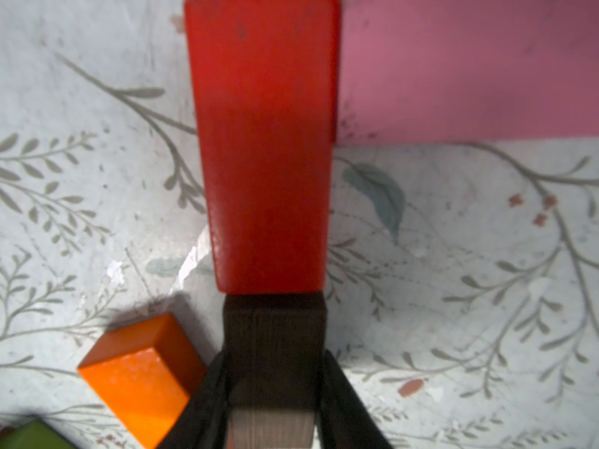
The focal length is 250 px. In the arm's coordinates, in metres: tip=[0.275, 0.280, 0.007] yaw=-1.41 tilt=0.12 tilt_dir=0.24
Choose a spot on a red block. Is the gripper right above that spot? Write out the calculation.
Red block: at (267, 156)
Spot straight below the gripper: (278, 364)
Error right in the picture: about -0.003 m
Error up in the picture: about 0.073 m
Picture right, in the arm's axes = (cos(yaw), sin(yaw)) = (cos(-1.41), sin(-1.41)) = (0.160, -0.987)
Picture up, in the arm's axes = (-sin(yaw), cos(yaw)) = (0.987, 0.160)
Move = error right * picture right + error up * picture up = -0.003 * (0.160, -0.987) + 0.073 * (0.987, 0.160) = (0.072, 0.015) m
Goal = tip + move = (0.275, 0.280) + (0.072, 0.015) = (0.347, 0.295) m
Length of the move = sqrt(0.072^2 + 0.015^2) = 0.074 m
Lined up (within 0.02 m)? 0.074 >= 0.02, so no
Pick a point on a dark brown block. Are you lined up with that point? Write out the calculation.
Dark brown block: at (273, 327)
Spot straight below the gripper: (278, 364)
Error right in the picture: about -0.002 m
Error up in the picture: about 0.031 m
Picture right, in the arm's axes = (cos(yaw), sin(yaw)) = (cos(-1.41), sin(-1.41)) = (0.160, -0.987)
Picture up, in the arm's axes = (-sin(yaw), cos(yaw)) = (0.987, 0.160)
Move = error right * picture right + error up * picture up = -0.002 * (0.160, -0.987) + 0.031 * (0.987, 0.160) = (0.030, 0.007) m
Goal = tip + move = (0.275, 0.280) + (0.030, 0.007) = (0.305, 0.287) m
Length of the move = sqrt(0.030^2 + 0.007^2) = 0.031 m
Lined up (within 0.02 m)? 0.031 >= 0.02, so no
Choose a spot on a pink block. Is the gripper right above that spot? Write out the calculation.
Pink block: at (472, 70)
Spot straight below the gripper: (278, 364)
Error right in the picture: about 0.036 m
Error up in the picture: about 0.089 m
Picture right, in the arm's axes = (cos(yaw), sin(yaw)) = (cos(-1.41), sin(-1.41)) = (0.160, -0.987)
Picture up, in the arm's axes = (-sin(yaw), cos(yaw)) = (0.987, 0.160)
Move = error right * picture right + error up * picture up = 0.036 * (0.160, -0.987) + 0.089 * (0.987, 0.160) = (0.094, -0.021) m
Goal = tip + move = (0.275, 0.280) + (0.094, -0.021) = (0.369, 0.259) m
Length of the move = sqrt(0.094^2 + (-0.021)^2) = 0.096 m
Lined up (within 0.02 m)? 0.096 >= 0.02, so no
